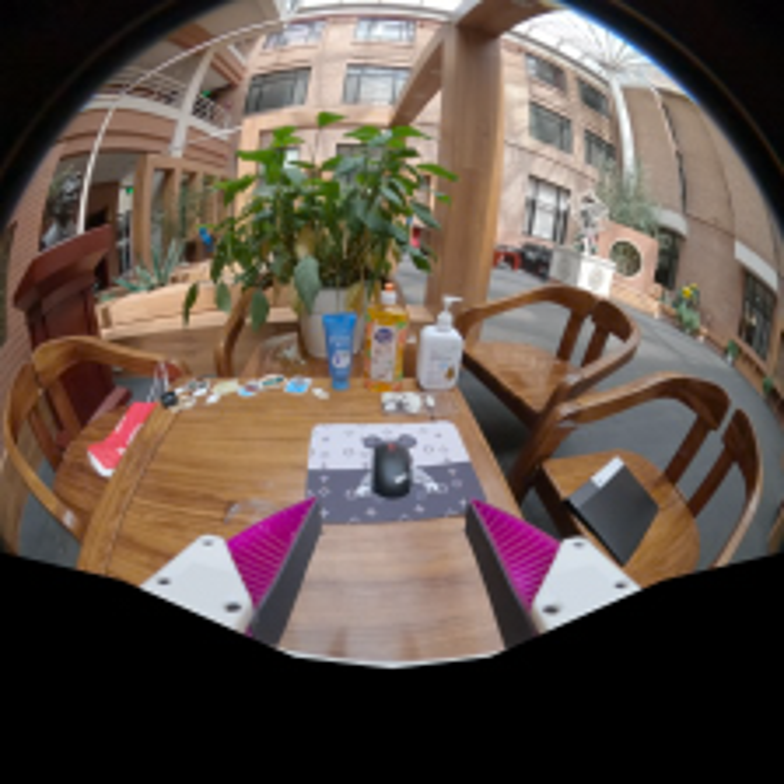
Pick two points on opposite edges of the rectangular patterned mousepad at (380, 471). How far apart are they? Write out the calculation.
Physical size ≈ 25.3 cm
Edge pixels: (309, 474), (473, 469)
Size in pixels = √((473 - 309)² + (474 - 469)²) = 164 px
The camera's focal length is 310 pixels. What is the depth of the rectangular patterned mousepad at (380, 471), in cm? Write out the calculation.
Depth = focal length × physical size / size in pixels = 310 × 25.3 / 164 = 47.8 cm
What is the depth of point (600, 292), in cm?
467.5
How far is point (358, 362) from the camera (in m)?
1.124
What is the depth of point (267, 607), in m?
0.071
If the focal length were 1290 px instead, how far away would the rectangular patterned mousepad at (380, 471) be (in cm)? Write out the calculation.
Depth = focal length × physical size / size in pixels = 1290 × 25.3 / 164 = 199.0 cm
